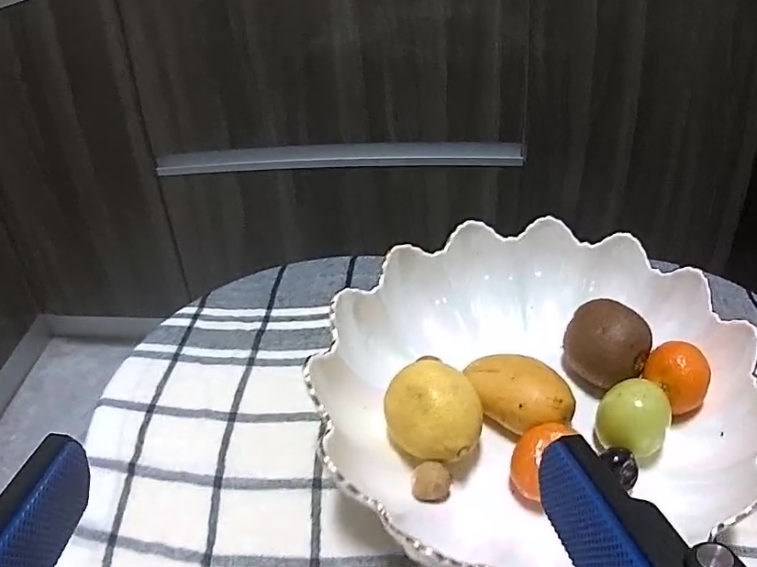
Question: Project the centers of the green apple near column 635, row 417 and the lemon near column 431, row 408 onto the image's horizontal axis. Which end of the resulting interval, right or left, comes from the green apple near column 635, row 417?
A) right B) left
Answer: A) right

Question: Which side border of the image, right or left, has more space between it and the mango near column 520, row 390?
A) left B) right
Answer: A) left

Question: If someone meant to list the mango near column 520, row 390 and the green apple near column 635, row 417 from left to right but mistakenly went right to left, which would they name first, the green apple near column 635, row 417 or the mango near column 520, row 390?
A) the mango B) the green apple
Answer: B) the green apple

